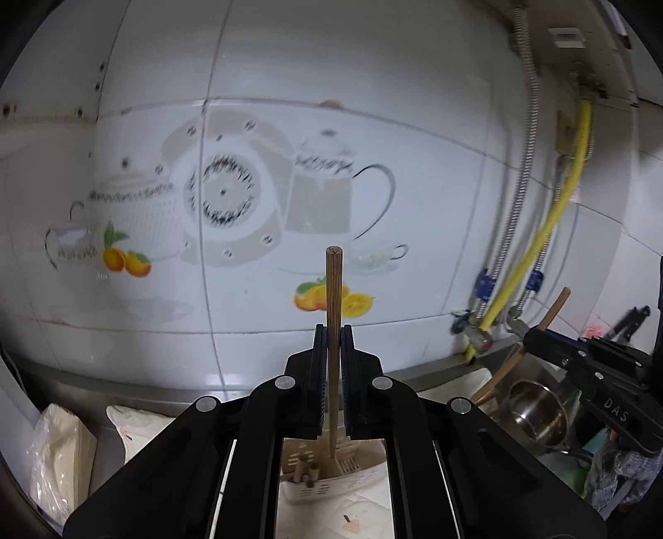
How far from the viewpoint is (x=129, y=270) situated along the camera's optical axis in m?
0.210

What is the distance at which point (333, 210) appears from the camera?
253mm

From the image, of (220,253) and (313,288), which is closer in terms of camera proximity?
(220,253)

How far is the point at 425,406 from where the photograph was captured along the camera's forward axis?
69mm

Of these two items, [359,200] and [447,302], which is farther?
[447,302]

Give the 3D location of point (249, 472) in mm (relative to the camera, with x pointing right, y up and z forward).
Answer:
(-19, -45, 41)

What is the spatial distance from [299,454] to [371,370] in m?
0.253

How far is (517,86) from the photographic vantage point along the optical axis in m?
0.238

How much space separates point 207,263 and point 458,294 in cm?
35.5

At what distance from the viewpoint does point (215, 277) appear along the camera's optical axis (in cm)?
24.6

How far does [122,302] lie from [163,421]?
181 mm

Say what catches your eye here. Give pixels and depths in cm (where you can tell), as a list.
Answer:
- wooden chopstick [333,291]
- pale printed cloth [140,426]
- white utensil basket [331,476]: 20.6 cm
- tiled wall [290,103]: 19.4 cm
- steel bowl [539,409]

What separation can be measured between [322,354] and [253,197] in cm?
17.8

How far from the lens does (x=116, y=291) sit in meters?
0.212

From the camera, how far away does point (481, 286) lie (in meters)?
0.345

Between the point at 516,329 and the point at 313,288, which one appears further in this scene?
the point at 516,329

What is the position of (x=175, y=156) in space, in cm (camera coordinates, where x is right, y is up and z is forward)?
(-14.3, 10.1, 18.3)

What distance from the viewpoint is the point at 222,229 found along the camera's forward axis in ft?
0.746
